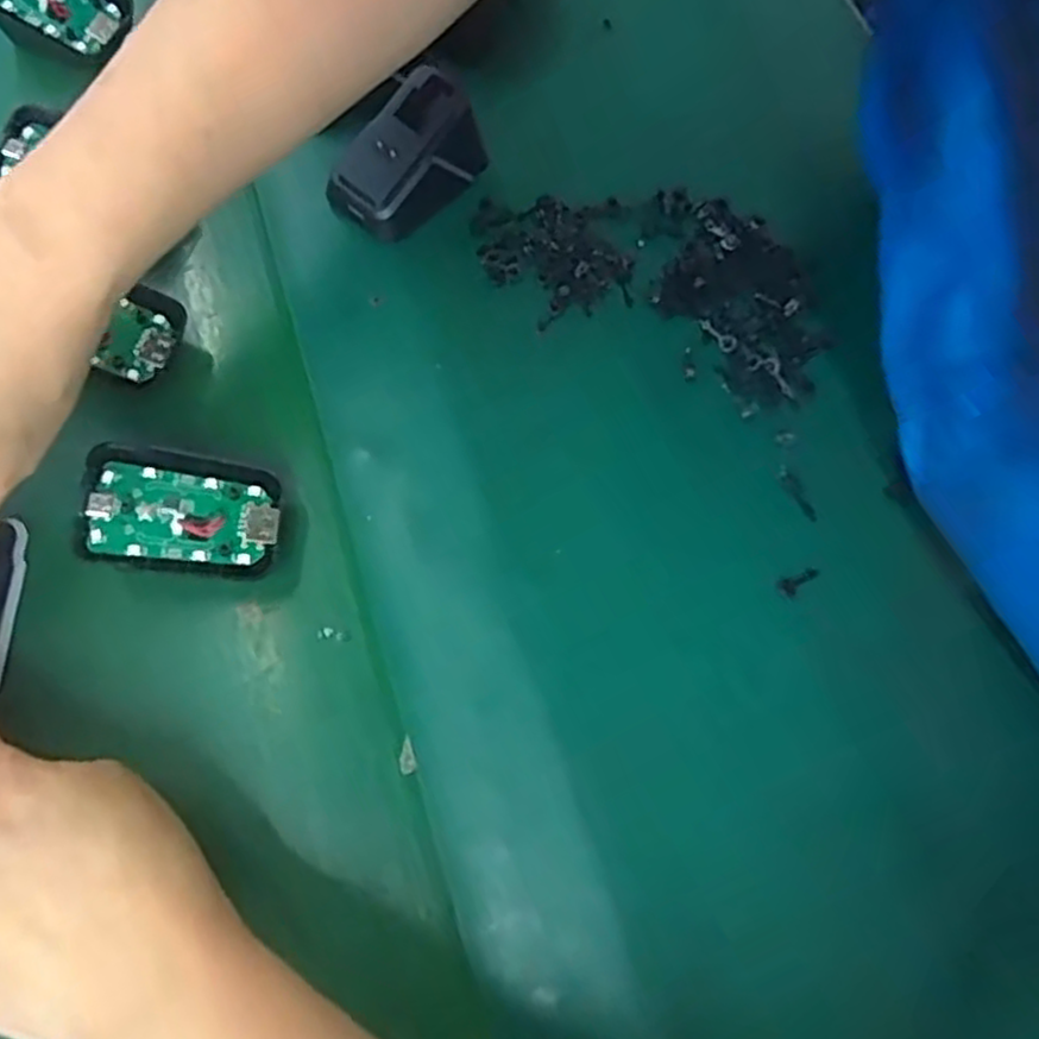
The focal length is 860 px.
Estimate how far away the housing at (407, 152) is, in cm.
35.8
